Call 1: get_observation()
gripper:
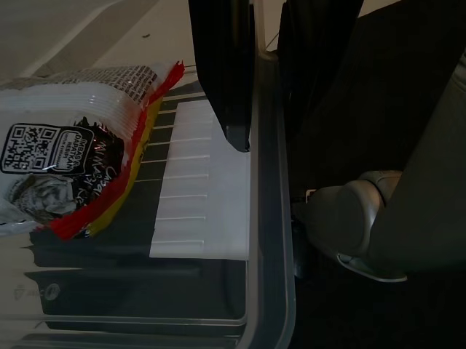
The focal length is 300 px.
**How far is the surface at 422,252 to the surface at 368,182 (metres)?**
0.078m

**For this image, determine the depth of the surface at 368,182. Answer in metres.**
0.289m

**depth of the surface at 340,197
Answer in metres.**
0.316m

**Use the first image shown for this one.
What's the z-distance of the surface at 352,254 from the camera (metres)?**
0.305m

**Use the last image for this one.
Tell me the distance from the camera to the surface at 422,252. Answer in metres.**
0.239m

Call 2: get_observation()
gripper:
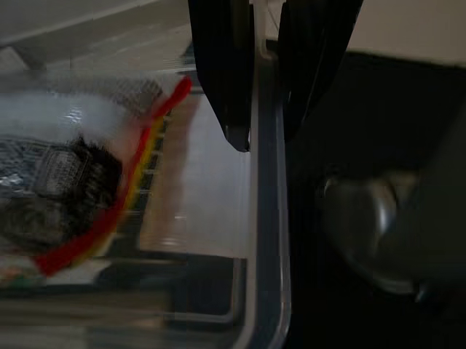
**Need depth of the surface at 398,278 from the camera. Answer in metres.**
0.267m

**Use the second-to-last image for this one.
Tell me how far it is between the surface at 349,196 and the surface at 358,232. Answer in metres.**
0.036m

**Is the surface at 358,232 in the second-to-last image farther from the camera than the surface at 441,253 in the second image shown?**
yes

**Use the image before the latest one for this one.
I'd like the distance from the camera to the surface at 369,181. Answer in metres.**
0.290m

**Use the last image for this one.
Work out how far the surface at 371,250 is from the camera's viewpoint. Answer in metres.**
0.287m

